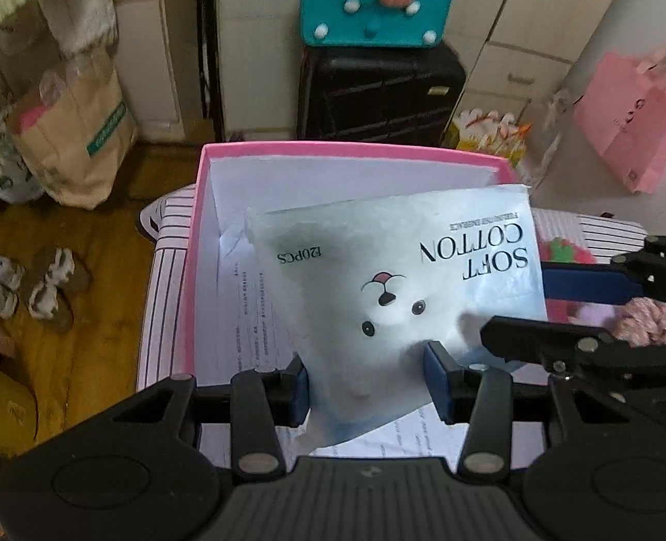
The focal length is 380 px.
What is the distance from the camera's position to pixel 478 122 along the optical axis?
3.527ft

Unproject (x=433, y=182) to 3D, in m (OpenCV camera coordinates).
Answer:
(0.068, -0.060, 0.252)

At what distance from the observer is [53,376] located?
78.1cm

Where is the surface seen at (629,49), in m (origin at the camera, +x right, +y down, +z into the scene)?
(0.769, -0.590, 0.662)

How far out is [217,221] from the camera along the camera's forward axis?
262 mm

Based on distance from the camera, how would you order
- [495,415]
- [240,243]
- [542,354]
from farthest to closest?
[240,243] → [542,354] → [495,415]

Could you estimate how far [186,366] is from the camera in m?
0.154

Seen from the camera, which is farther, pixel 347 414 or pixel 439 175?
pixel 439 175

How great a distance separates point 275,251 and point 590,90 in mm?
1021

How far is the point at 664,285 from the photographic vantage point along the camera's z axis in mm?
125

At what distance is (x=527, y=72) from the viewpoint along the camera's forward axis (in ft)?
3.019

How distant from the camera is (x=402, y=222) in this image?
150 mm

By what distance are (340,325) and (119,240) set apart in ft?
3.438

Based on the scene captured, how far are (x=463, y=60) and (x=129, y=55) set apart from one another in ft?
3.040

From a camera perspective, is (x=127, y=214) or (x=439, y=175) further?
(x=127, y=214)

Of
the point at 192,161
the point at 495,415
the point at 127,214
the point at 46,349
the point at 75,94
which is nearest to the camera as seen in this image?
the point at 495,415

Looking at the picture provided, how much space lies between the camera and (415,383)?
0.151 meters

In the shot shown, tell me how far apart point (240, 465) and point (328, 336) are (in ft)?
0.268

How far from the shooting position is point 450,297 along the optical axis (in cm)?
15.8

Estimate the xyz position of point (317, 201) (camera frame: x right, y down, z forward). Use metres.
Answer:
(-0.011, -0.047, 0.258)

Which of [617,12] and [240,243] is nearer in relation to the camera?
[240,243]

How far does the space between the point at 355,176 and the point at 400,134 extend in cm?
66.6

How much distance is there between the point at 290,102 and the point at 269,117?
0.078 meters
